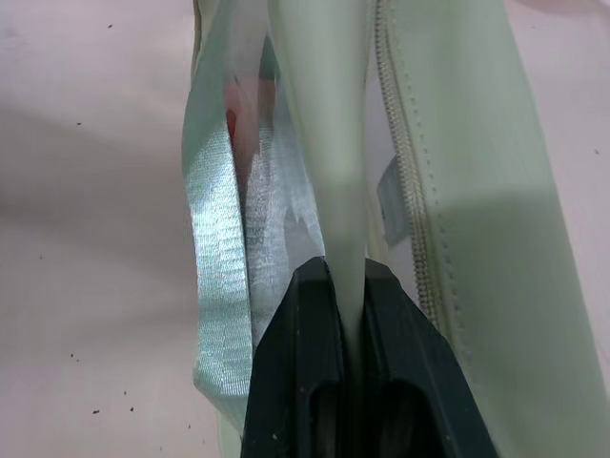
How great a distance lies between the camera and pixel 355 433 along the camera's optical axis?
0.068m

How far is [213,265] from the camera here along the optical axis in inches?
4.42

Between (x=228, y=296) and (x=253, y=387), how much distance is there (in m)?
0.051

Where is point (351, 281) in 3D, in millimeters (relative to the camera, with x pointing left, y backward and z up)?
(-10, -71, -10)

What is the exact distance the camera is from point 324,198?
0.229 feet

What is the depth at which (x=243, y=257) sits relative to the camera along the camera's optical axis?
0.358 feet

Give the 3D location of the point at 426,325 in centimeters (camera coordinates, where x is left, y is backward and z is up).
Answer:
(-2.2, -6.7, -1.7)

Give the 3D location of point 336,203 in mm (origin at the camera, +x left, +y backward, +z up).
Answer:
(-7, -70, 5)

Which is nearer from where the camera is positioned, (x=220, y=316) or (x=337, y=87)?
(x=337, y=87)

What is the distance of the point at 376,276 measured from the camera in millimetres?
73

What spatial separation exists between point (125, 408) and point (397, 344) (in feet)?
0.615

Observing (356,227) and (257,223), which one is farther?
(257,223)

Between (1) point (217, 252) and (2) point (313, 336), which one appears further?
(1) point (217, 252)

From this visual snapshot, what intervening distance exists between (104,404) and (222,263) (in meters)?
0.143

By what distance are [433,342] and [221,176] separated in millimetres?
77

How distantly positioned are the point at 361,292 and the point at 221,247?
0.171 feet

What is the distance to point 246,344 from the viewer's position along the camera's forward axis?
0.110 metres

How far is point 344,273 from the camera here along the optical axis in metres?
0.071

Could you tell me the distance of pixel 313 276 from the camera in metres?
0.073

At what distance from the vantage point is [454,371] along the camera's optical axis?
0.061 meters
